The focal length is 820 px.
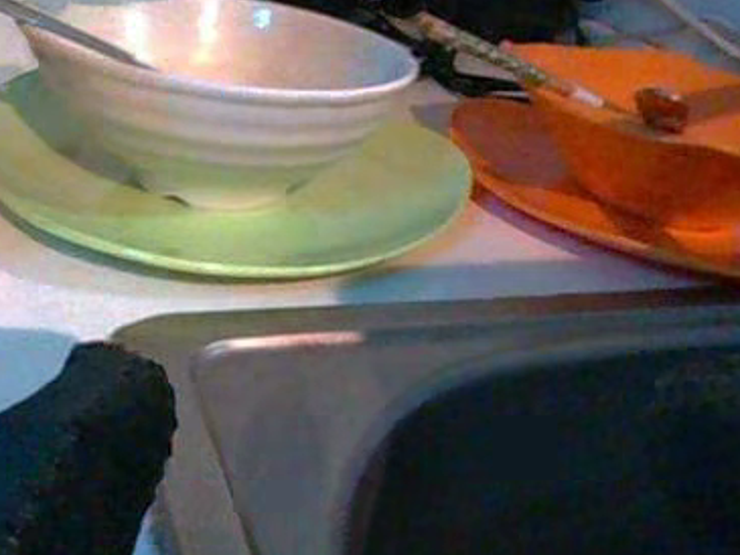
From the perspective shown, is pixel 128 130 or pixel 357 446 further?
pixel 128 130

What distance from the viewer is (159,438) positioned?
0.316 ft

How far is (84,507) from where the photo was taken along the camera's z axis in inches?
2.92

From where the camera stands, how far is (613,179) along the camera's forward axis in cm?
40.1

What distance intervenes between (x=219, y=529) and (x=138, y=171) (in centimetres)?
17.7

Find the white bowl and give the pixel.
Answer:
[224, 75]

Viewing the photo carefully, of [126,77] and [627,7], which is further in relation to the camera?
[627,7]

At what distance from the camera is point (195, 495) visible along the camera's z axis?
202 millimetres

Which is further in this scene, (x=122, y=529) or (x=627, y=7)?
(x=627, y=7)

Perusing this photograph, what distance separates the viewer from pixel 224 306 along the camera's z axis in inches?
11.11

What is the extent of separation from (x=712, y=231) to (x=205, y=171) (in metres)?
0.26

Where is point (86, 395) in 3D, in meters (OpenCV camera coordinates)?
(-0.029, 0.012, 0.081)

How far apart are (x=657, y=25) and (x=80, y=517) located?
2.236 ft

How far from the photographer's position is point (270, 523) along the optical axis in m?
0.20

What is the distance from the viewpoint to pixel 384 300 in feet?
1.01

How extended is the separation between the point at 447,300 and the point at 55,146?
0.18 metres

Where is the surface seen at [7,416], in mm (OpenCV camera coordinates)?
(-35, 13, 77)

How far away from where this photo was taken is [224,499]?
0.20 metres
